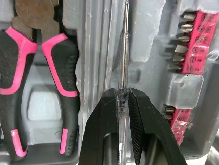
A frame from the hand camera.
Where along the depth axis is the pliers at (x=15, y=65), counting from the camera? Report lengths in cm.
About 8.6 cm
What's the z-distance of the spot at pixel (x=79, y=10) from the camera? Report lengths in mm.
About 82 mm
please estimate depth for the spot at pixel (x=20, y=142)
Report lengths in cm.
About 10.5 cm
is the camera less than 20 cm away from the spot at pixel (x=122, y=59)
Yep
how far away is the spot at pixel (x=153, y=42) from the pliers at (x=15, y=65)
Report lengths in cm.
About 9.9 cm
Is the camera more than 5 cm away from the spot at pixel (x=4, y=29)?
Yep
